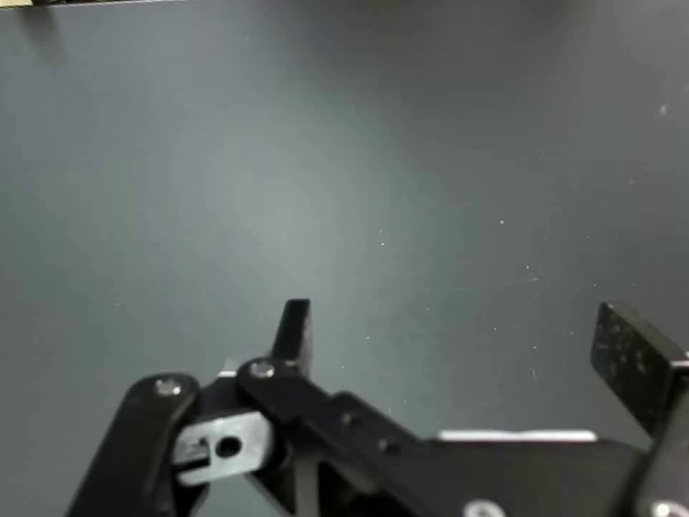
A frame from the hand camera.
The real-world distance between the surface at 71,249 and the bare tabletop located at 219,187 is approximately 12.9 cm.
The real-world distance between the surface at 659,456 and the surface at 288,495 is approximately 6.5 cm.
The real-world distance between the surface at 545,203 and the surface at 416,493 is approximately 49.3 cm.
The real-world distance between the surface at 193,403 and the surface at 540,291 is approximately 50.2 cm.
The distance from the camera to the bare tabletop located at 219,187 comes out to 44.6 cm.
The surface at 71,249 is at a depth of 43.5 cm.
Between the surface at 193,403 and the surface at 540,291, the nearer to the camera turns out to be the surface at 193,403.
